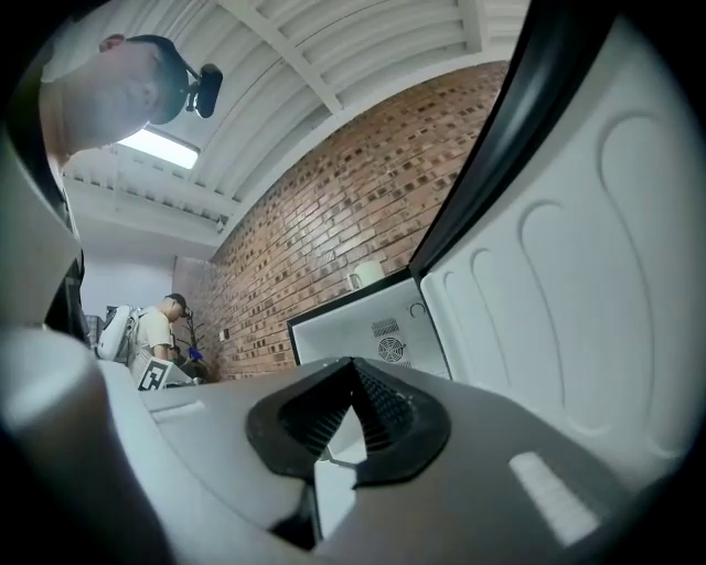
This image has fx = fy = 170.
depth of pixel x=242, y=140 (centimetres) = 107
pixel x=314, y=283 to pixel x=430, y=340 depth separation (centimetres) = 42
range to pixel x=233, y=323 (centimetres) = 127
pixel x=489, y=299 depth value (centimetres) = 12
camera range to pixel x=412, y=339 (centimetres) = 48
camera depth of pixel x=287, y=292 (centimetres) = 97
est. distance pixel x=233, y=323 to pixel x=242, y=140 (centimetres) = 165
d(pixel x=287, y=292, pixel x=314, y=283) (centimetres) = 23
